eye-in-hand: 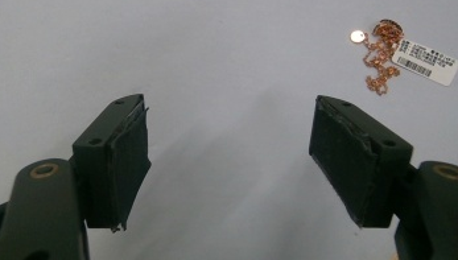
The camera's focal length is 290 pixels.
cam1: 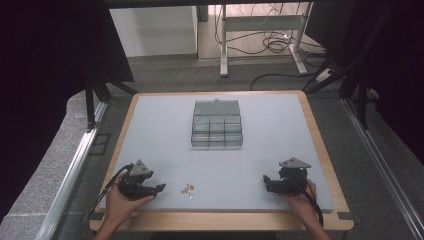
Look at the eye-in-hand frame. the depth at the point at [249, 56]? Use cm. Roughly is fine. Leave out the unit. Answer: 15
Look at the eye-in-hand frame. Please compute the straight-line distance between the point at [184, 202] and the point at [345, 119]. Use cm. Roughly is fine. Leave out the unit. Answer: 7
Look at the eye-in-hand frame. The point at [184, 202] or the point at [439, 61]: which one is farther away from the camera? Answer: point at [439, 61]
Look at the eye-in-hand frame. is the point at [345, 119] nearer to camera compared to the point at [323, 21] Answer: Yes.
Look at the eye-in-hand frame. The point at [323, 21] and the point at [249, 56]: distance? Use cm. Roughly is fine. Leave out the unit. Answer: 5
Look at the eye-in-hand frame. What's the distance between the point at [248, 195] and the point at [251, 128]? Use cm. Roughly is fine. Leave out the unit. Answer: 3
